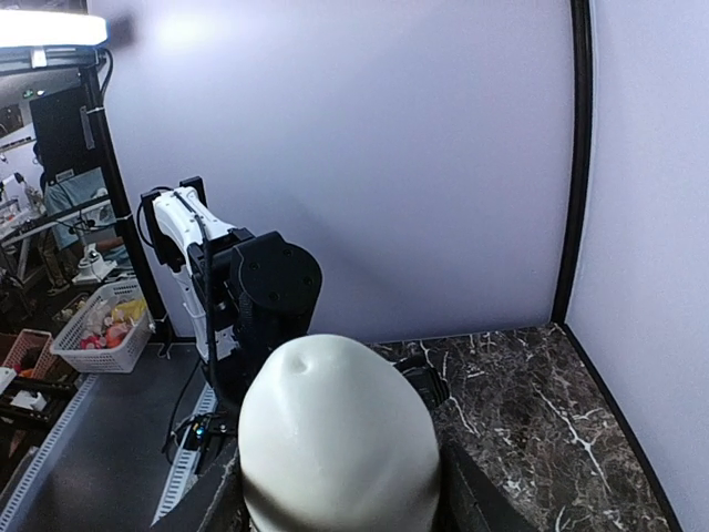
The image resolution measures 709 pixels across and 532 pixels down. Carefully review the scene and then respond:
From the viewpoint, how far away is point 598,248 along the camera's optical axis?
2.220ft

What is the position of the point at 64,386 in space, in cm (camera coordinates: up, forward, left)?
(-30.3, 75.1, 71.0)

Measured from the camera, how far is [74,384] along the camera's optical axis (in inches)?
30.75

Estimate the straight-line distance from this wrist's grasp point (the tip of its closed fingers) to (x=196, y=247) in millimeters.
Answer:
313

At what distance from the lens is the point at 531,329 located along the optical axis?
0.822m

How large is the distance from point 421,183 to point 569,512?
0.652 metres

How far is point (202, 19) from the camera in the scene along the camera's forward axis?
1.920 ft

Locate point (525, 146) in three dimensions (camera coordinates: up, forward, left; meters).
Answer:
(0.245, 0.690, -0.371)

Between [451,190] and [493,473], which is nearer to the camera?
[493,473]

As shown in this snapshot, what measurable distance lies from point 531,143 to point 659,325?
1.418ft

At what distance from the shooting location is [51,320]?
8.147 feet

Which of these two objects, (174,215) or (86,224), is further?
(86,224)

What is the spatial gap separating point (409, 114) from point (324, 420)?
69.0 centimetres

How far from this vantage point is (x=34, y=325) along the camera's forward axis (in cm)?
244.7

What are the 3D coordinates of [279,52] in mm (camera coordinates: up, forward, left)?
(396, 622, 120)

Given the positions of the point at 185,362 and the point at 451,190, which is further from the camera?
the point at 185,362

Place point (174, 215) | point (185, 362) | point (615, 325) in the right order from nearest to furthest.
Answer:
point (174, 215), point (615, 325), point (185, 362)

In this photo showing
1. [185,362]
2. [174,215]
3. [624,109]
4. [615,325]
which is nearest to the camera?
[174,215]

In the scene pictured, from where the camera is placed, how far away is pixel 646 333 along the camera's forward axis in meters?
0.518

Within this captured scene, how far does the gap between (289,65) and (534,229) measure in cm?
61.9

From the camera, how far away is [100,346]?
0.801 m

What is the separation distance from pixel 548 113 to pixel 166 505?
1026 mm

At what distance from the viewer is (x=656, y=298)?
0.492m

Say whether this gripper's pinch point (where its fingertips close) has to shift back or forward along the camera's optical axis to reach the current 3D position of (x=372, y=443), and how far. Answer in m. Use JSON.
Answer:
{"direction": "back", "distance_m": 0.021}

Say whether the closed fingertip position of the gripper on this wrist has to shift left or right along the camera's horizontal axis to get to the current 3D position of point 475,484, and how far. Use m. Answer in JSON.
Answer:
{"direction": "right", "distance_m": 0.028}

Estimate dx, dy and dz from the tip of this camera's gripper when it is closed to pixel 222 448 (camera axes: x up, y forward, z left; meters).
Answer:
(-0.287, 0.537, 0.229)

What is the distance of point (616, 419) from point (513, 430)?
0.214m
